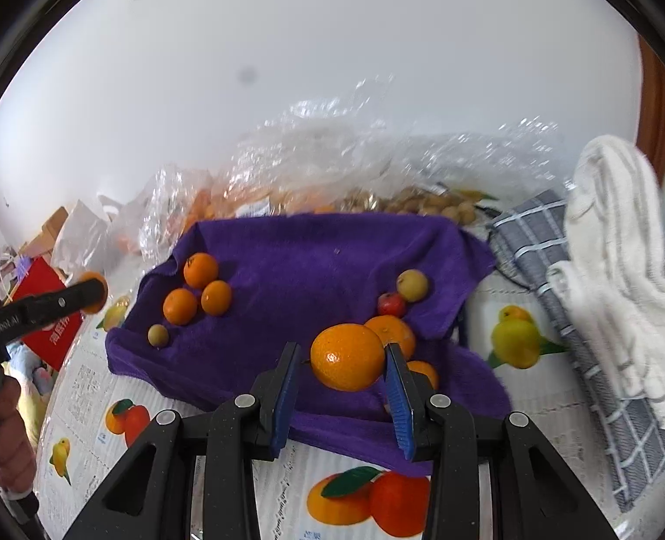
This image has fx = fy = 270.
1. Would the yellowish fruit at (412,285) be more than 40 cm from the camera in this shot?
no
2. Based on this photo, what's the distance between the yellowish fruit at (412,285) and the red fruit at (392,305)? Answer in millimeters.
Best guess: 23 mm.
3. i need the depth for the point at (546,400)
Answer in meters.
Estimated at 0.136 m.
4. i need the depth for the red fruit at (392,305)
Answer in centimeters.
Looks like 20.5 cm.
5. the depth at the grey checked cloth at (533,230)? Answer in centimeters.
Its depth is about 20.9 cm.
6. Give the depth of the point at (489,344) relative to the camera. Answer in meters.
The depth is 0.184 m.
